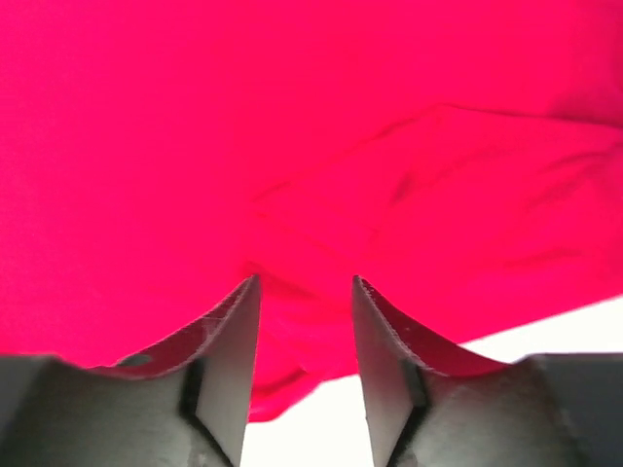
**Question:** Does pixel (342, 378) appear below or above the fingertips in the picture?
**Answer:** below

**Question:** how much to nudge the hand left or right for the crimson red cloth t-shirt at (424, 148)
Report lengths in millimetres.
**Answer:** right by 66 mm

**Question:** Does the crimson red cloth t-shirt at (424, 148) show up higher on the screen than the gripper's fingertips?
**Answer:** yes

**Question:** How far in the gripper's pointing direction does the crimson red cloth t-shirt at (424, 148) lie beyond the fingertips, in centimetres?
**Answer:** 9.1 cm

